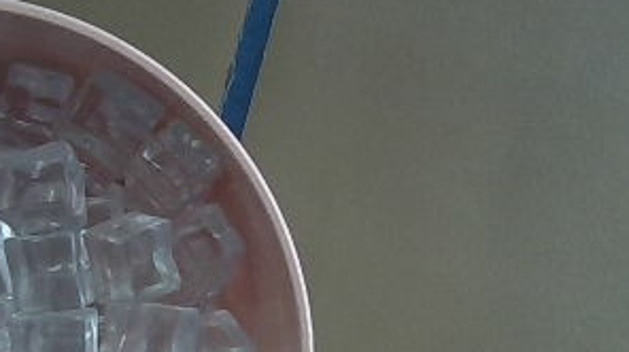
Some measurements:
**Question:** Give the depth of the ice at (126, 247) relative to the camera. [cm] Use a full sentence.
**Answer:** Relative to the camera, the ice at (126, 247) sits at a depth of 30.3 centimetres.

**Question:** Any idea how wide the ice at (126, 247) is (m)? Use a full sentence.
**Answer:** In reality, the ice at (126, 247) is 0.025 metres wide.

